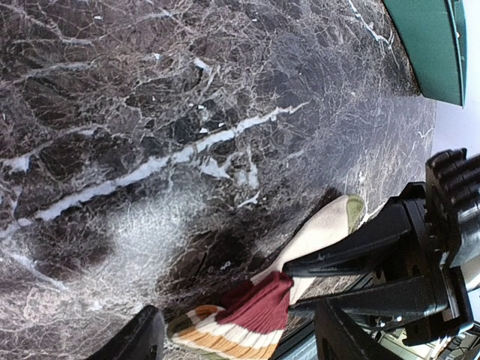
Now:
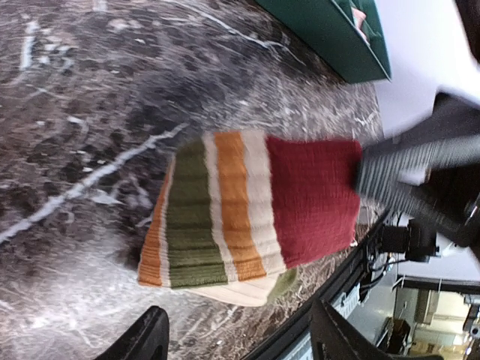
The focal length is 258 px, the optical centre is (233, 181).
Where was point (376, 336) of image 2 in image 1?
hidden
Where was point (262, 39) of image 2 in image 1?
[377, 32]
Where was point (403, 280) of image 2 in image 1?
hidden
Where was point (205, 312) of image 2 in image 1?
hidden
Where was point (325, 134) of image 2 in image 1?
[396, 141]
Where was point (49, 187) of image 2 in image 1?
[152, 143]
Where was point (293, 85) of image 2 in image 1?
[388, 87]
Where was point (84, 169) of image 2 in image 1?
[201, 130]
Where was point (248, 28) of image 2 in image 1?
[368, 16]
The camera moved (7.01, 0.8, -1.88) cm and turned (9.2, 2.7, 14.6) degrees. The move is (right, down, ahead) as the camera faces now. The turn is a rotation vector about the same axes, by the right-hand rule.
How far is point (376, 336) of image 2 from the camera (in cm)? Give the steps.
Same point in image 1: hidden, so can't triangulate
Estimated depth ≈ 56.3 cm
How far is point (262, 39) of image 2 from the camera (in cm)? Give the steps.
Same point in image 1: (377, 32)
Lens distortion: too large to triangulate
Estimated depth ≈ 26.9 cm
